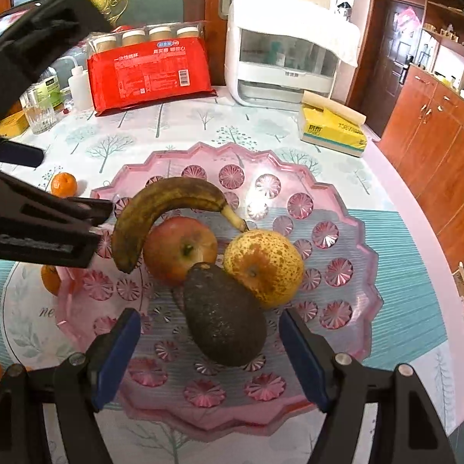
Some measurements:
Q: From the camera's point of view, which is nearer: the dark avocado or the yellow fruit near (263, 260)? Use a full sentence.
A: Of the two, the dark avocado and the yellow fruit near (263, 260), the one nearest the camera is the dark avocado.
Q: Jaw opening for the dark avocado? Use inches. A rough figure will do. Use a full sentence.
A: The span of the dark avocado from edge to edge is 3 inches.
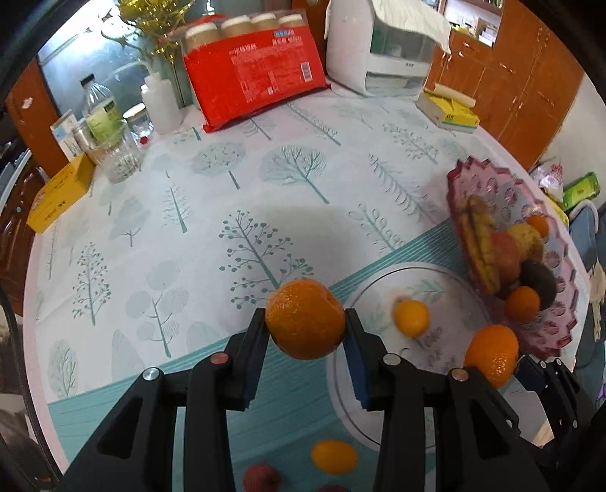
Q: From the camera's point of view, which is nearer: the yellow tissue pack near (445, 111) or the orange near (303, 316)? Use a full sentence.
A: Of the two, the yellow tissue pack near (445, 111) and the orange near (303, 316), the one nearest the camera is the orange.
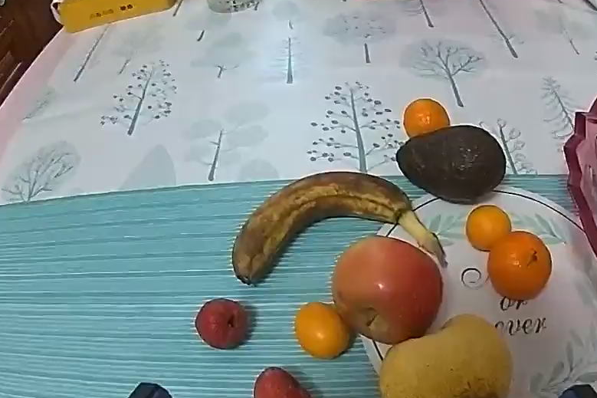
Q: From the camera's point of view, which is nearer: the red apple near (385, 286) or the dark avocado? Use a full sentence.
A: Of the two, the red apple near (385, 286) and the dark avocado, the one nearest the camera is the red apple.
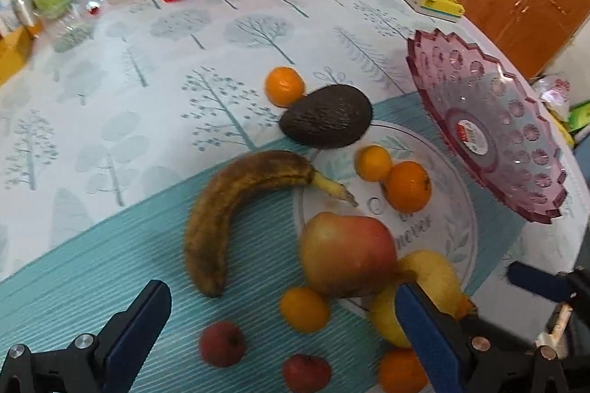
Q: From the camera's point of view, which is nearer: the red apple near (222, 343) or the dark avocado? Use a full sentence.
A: Of the two, the red apple near (222, 343) and the dark avocado, the one nearest the camera is the red apple.
